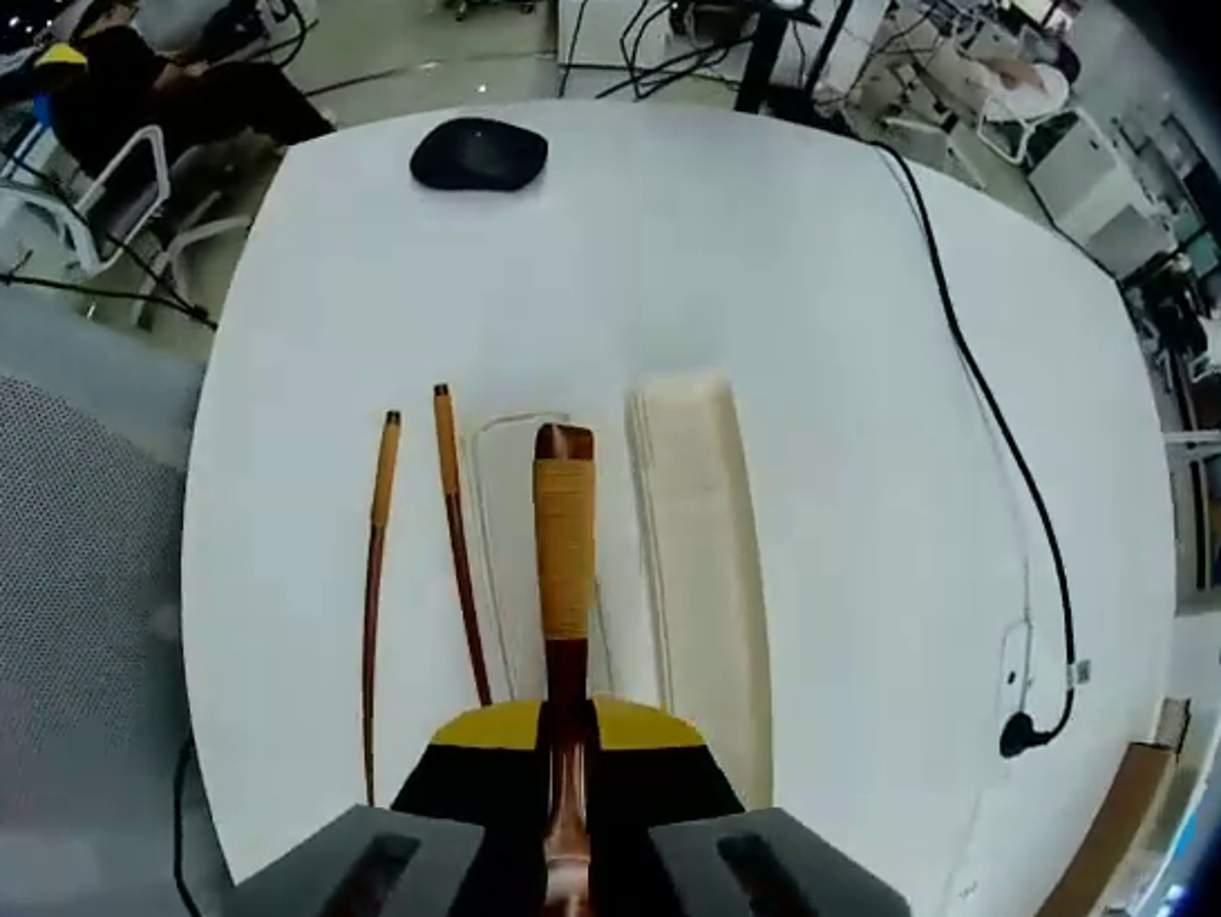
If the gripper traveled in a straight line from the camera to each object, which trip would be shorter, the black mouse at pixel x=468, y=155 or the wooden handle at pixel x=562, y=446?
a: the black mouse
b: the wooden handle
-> b: the wooden handle
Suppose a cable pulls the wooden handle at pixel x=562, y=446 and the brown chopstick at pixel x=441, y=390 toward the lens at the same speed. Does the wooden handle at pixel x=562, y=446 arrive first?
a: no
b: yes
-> b: yes
